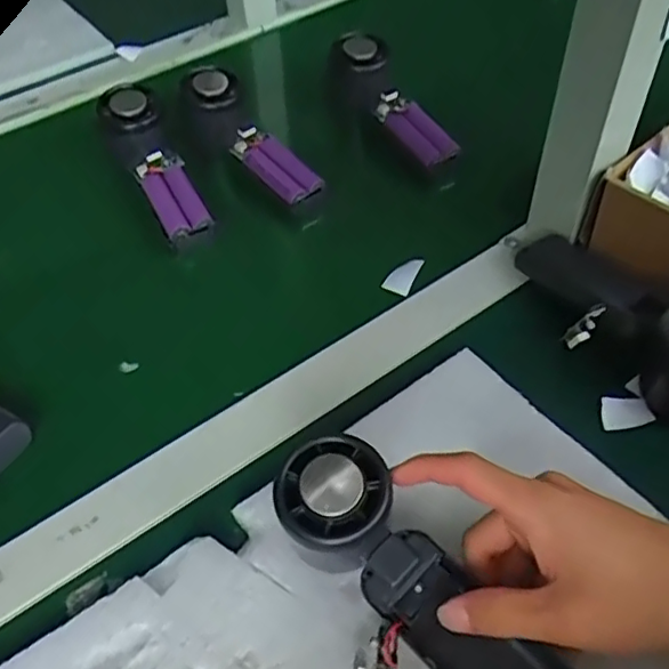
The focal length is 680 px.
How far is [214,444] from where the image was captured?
404 mm

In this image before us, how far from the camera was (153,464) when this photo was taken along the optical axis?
0.396 metres

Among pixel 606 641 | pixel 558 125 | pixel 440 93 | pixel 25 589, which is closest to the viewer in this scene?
pixel 606 641

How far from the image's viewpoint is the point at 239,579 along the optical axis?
13.62 inches

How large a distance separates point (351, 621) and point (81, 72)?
60.8cm

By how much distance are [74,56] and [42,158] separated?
18.7 cm

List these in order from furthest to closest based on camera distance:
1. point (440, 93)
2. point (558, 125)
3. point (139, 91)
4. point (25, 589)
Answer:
point (440, 93) > point (139, 91) > point (558, 125) > point (25, 589)

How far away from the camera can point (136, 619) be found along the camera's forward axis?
33.6 cm

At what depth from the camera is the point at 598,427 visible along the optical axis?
15.95 inches

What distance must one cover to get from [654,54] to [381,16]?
465mm

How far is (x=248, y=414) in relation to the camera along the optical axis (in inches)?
16.33

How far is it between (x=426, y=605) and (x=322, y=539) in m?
0.058

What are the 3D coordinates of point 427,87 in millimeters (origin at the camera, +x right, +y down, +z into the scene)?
(113, -299, 822)

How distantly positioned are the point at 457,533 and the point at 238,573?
113 mm

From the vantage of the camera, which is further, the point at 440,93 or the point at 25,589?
the point at 440,93

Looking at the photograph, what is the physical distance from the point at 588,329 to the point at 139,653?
307mm

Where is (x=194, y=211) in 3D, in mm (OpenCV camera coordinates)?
(-107, -94, 522)

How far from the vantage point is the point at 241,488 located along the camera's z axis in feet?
1.262

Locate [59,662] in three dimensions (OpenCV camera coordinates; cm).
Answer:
(-13.1, 15.7, 32.4)

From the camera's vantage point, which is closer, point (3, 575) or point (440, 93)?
point (3, 575)

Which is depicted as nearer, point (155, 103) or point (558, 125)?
point (558, 125)

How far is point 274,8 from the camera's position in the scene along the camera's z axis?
0.732 metres

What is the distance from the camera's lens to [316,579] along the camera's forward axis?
346mm
